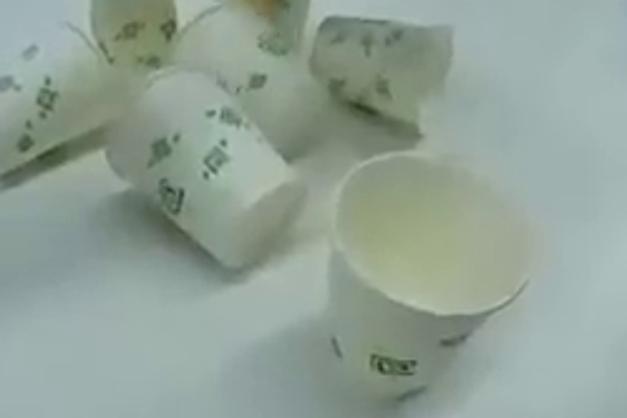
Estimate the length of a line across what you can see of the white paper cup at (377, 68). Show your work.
Real size ≈ 5.8 cm
Edge pixels: (364, 108), (392, 24)
Size in the image = √((392 - 364)² + (108 - 24)²) = 89 px
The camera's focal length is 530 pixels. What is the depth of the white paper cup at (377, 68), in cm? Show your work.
Distance = focal length · real size / size in the image = 530 · 5.8 / 89 = 34.5 cm
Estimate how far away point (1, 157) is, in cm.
26.5
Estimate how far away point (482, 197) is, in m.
0.197
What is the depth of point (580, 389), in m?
0.221
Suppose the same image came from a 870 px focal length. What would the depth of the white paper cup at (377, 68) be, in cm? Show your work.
Distance = focal length · real size / size in the image = 870 · 5.8 / 89 = 56.7 cm
